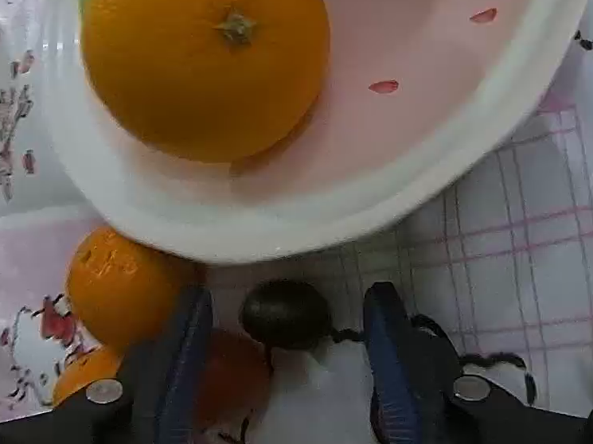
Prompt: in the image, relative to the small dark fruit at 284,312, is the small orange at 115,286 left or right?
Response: Left

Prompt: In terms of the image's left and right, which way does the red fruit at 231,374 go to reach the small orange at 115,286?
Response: Left

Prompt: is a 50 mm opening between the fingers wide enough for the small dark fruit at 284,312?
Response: Yep

